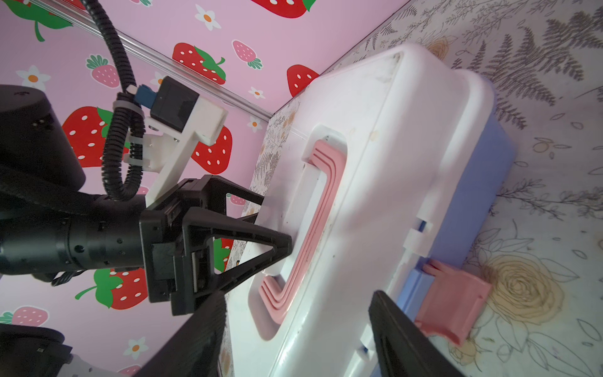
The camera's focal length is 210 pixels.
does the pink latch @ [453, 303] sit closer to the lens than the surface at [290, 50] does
yes

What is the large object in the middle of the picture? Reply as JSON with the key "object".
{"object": "plastic case with a handle"}

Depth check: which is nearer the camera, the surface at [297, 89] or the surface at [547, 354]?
The surface at [547, 354], by the look of it.

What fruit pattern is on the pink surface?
The pink surface is printed with strawberries.

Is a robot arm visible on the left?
Yes, a black one.

